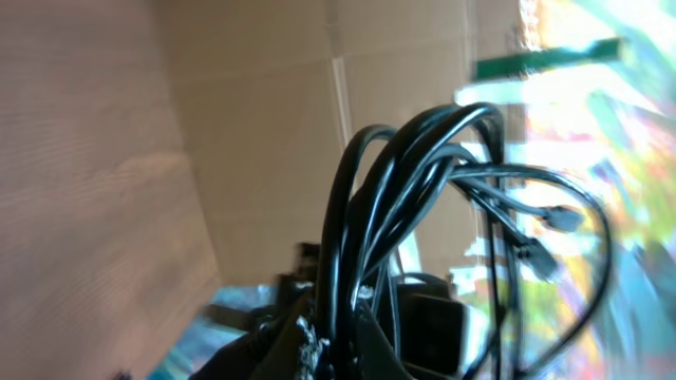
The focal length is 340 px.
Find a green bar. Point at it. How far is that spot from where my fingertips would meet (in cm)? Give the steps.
Where the fingertips would meet: at (335, 312), depth ≈ 9.5 cm
Green bar: at (510, 67), depth ≈ 77.8 cm
Ahead = object depth − fingertip depth = 77.8 − 9.5 = 68.3 cm
Right of the fingertips ≈ 39.2 cm
Down from the fingertips ≈ -31.6 cm
Total distance = √(ahead² + right² + down²) = √(68.3² + 39.2² + (-31.6)²) = 84.9 cm
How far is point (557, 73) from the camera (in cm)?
77.0
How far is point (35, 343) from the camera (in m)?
0.499
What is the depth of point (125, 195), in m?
0.694
